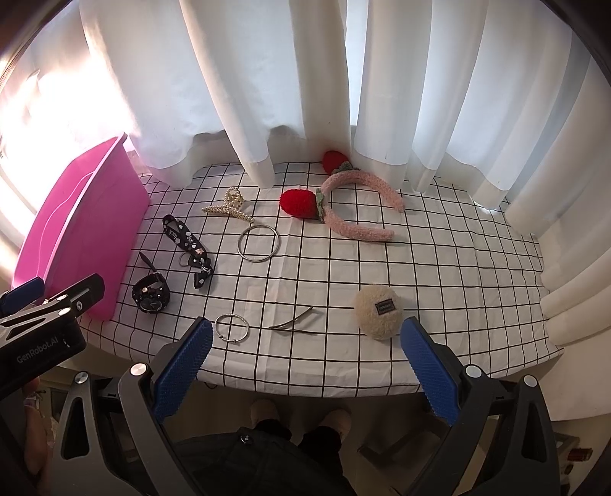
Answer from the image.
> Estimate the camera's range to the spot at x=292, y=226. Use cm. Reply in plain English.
40.5 centimetres from the camera.
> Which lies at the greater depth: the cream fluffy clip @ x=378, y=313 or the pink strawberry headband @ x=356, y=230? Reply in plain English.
It's the pink strawberry headband.
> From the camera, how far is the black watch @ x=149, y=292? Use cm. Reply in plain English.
It's about 30.2 centimetres away.
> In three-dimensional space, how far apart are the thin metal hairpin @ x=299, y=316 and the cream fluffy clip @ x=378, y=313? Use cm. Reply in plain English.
Around 11.1 centimetres, point to point.
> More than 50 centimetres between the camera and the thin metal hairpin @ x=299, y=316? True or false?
False
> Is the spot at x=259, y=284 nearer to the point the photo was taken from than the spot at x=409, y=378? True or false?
False
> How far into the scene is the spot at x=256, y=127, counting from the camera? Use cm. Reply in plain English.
Approximately 33.8 centimetres.
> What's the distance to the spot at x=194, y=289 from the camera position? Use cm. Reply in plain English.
Somewhere near 35.8 centimetres.
